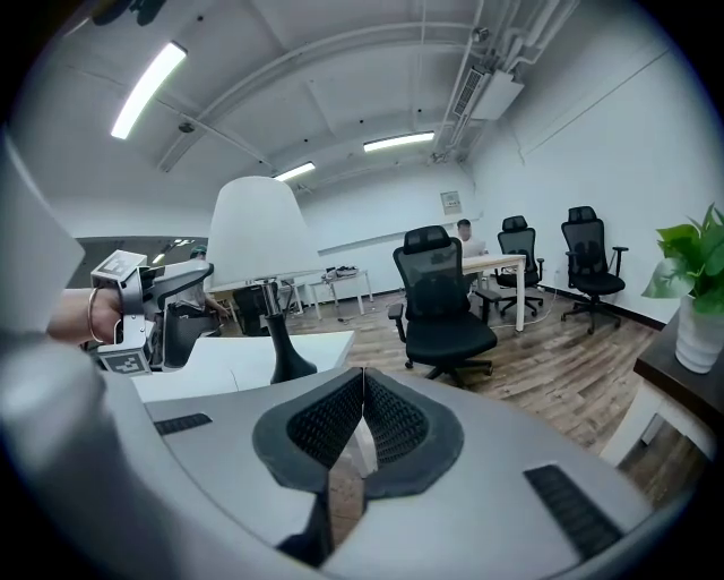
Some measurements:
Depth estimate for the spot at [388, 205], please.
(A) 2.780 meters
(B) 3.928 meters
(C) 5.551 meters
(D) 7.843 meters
(B) 3.928 meters
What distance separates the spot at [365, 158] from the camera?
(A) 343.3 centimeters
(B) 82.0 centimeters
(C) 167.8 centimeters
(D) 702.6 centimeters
(A) 343.3 centimeters
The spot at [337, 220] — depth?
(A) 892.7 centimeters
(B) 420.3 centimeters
(B) 420.3 centimeters
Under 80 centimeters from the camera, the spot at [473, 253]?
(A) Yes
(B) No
(B) No
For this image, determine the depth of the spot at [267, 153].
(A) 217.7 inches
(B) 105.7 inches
(B) 105.7 inches
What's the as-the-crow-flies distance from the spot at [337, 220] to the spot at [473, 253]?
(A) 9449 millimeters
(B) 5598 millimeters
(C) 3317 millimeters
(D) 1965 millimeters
(C) 3317 millimeters
